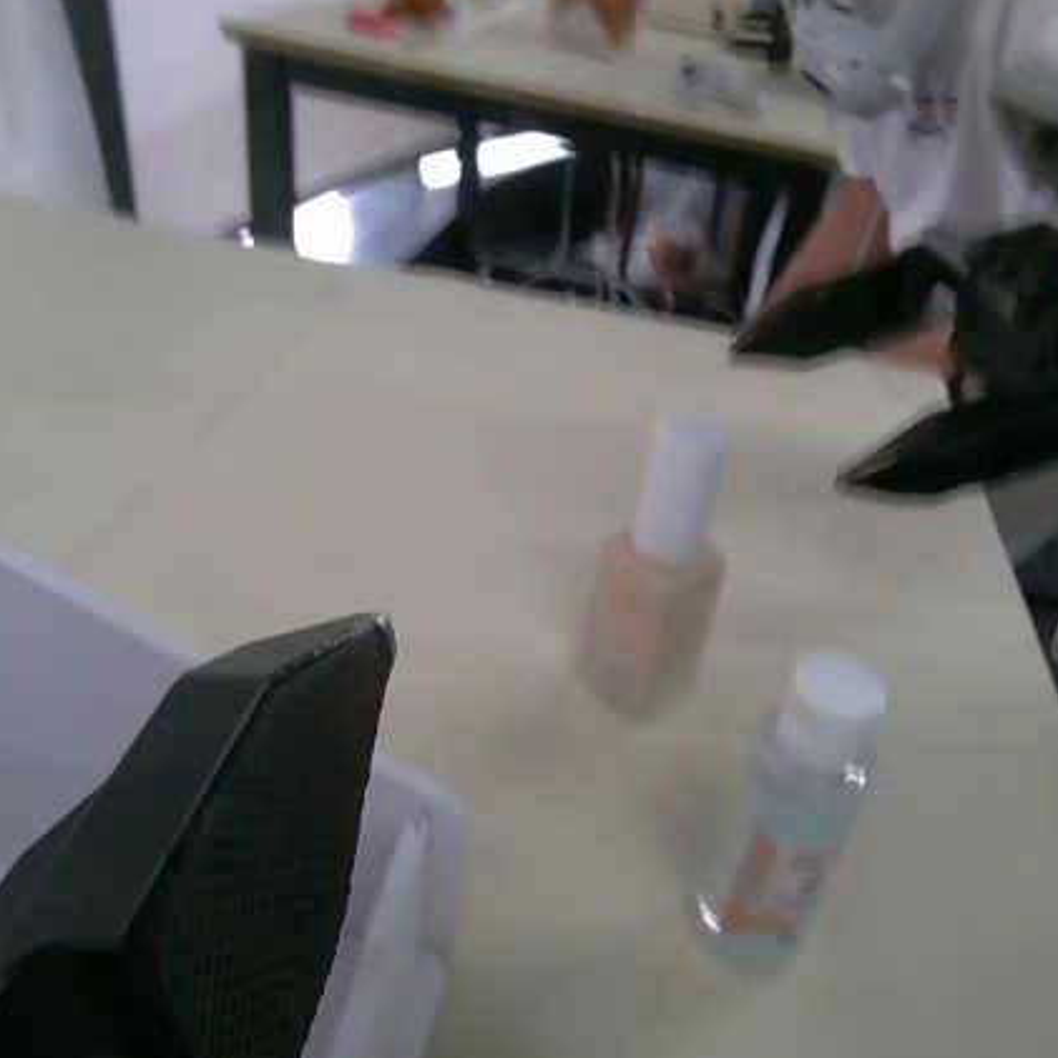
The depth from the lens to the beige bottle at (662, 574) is 344 millimeters.
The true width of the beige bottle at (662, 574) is 43 millimeters.
